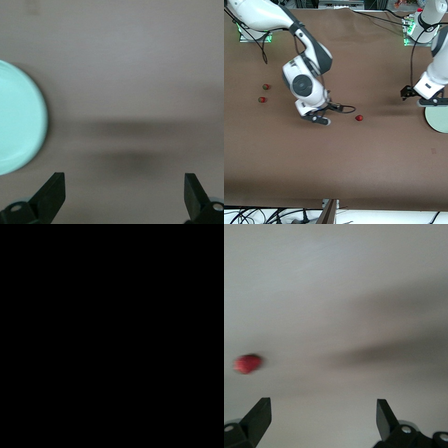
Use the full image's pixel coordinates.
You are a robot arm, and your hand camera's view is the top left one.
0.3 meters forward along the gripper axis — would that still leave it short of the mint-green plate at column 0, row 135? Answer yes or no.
no

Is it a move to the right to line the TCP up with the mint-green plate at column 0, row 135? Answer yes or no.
no

